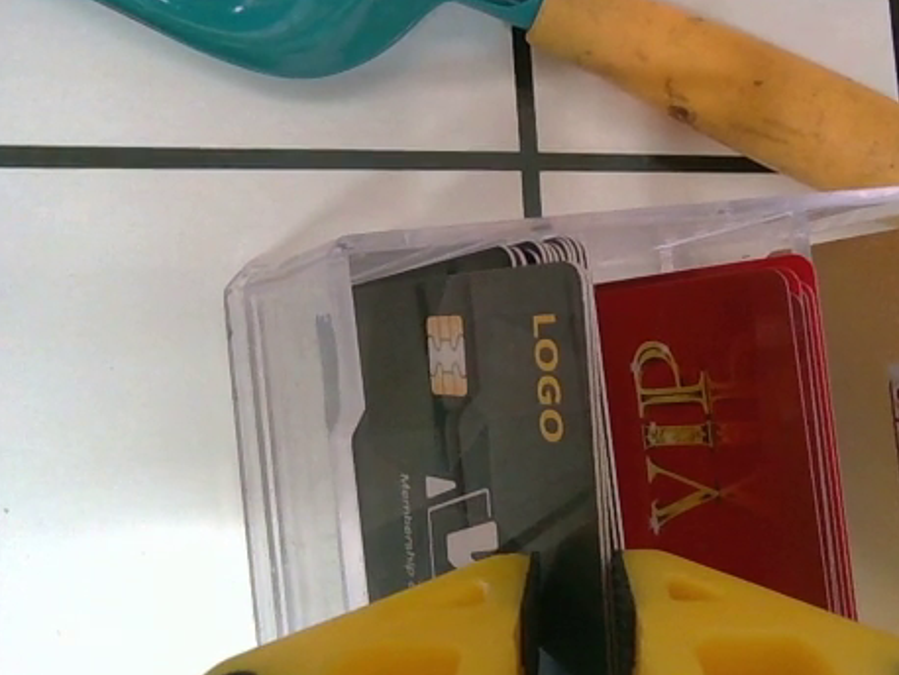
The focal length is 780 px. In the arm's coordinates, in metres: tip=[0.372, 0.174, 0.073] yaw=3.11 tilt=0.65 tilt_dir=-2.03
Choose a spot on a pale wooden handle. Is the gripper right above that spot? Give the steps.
Pale wooden handle: pixel (786, 112)
Going straight down, the gripper lands at: (577, 594)
Error right in the picture: about 0.059 m
Error up in the picture: about 0.081 m
Picture right, in the arm's axes = (cos(yaw), sin(yaw)) = (cos(3.11), sin(3.11)) = (-1.000, 0.032)
Picture up, in the arm's axes = (-sin(yaw), cos(yaw)) = (-0.032, -1.000)
Move = error right * picture right + error up * picture up = 0.059 * (-1.000, 0.032) + 0.081 * (-0.032, -1.000) = (-0.062, -0.079) m
Goal = tip + move = (0.372, 0.174) + (-0.062, -0.079) = (0.310, 0.095) m
Distance to move = sqrt((-0.062)^2 + (-0.079)^2) = 0.100 m
Lined up (within 0.02 m)? 0.100 >= 0.02, so no
